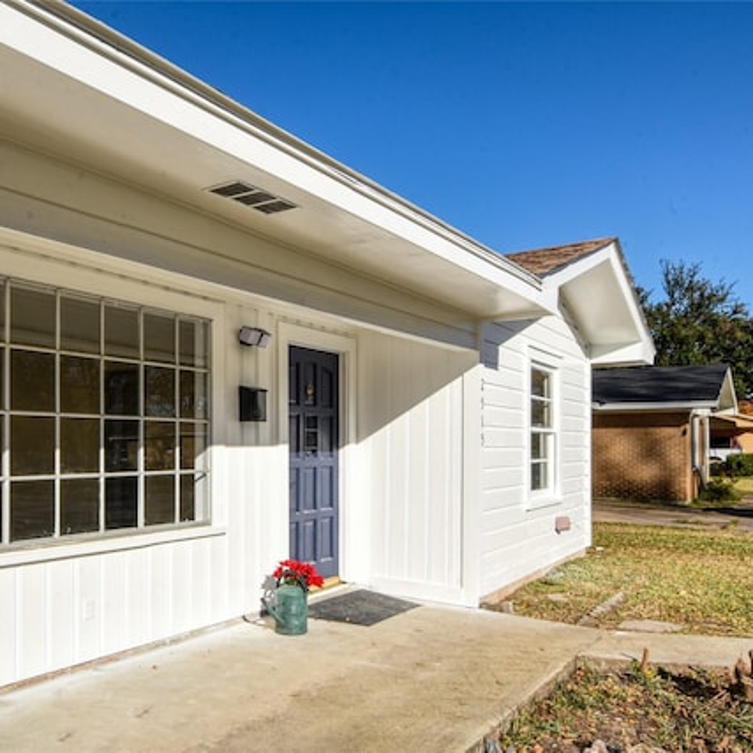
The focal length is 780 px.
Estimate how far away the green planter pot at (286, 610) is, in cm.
524.6
